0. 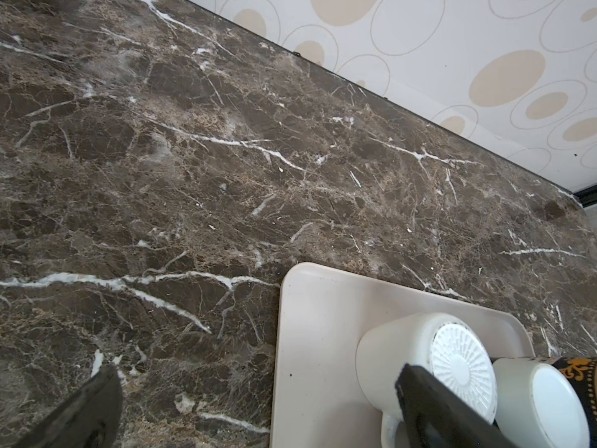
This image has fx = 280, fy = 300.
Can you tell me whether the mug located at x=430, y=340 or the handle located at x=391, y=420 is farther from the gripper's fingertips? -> handle
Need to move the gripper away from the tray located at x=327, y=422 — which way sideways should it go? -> left
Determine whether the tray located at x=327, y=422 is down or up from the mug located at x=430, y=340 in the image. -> down
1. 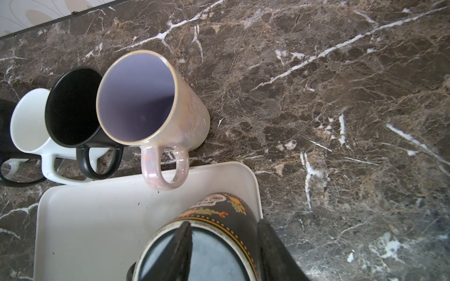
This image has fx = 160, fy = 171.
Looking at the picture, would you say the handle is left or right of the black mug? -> right
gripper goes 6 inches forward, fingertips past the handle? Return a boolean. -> true
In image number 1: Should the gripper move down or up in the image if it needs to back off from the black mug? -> down
